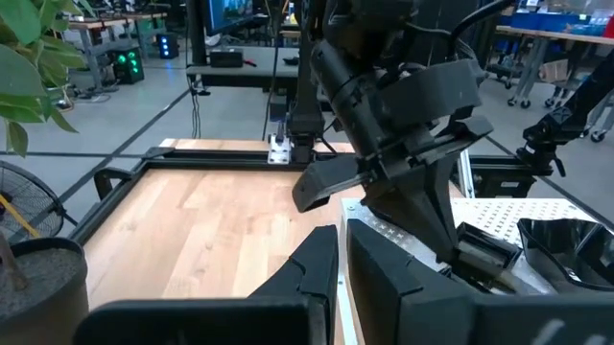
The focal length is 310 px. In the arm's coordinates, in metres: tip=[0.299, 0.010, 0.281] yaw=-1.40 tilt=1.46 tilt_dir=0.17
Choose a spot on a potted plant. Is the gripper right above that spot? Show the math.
Potted plant: at (43, 266)
Where the gripper would land: below the picture
Error right in the picture ≈ -0.309 m
Error up in the picture ≈ 0.178 m
Picture right, in the arm's axes = (cos(yaw), sin(yaw)) = (cos(-1.40), sin(-1.40)) = (0.170, -0.985)
Picture up, in the arm's axes = (-sin(yaw), cos(yaw)) = (0.985, 0.170)
Move = error right · picture right + error up · picture up = -0.309 · (0.170, -0.985) + 0.178 · (0.985, 0.170) = (0.123, 0.335) m
New position = tip + move = (0.299, 0.010) + (0.123, 0.335) = (0.422, 0.345) m
Length of the move = √(0.123² + 0.335²) = 0.357 m
Lined up (within 0.02 m)? 0.357 ≥ 0.02, so no
